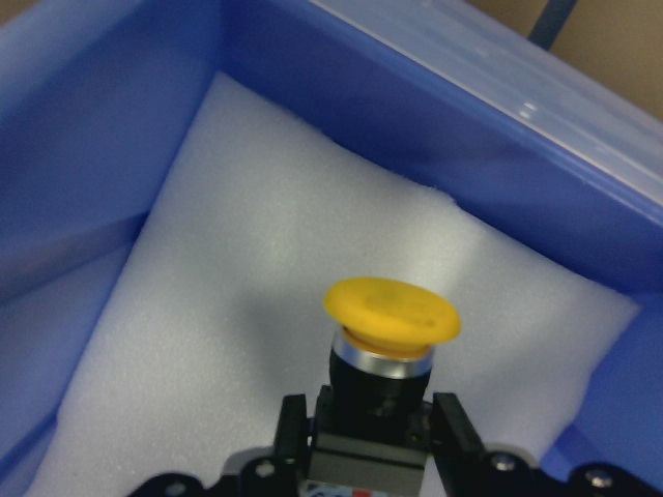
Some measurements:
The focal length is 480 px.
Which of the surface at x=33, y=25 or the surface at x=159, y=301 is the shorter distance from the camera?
the surface at x=33, y=25

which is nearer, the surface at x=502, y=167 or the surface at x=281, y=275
the surface at x=502, y=167

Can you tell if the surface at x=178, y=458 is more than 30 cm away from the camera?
no

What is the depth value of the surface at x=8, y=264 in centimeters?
10 cm

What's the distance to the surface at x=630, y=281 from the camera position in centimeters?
17 cm

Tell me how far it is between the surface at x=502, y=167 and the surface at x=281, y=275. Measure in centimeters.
8 cm

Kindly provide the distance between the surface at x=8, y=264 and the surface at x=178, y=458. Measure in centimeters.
12 cm

